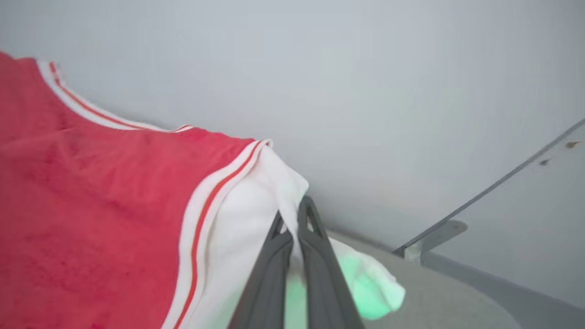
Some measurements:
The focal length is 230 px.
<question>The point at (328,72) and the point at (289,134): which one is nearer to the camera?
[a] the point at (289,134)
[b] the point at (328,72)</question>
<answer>b</answer>
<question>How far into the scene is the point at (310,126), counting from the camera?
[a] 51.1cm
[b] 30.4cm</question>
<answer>b</answer>
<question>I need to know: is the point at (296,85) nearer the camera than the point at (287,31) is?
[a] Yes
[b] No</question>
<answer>b</answer>
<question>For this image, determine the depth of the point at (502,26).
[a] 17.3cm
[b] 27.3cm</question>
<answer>a</answer>
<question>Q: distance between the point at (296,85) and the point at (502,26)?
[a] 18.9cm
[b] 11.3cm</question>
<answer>a</answer>
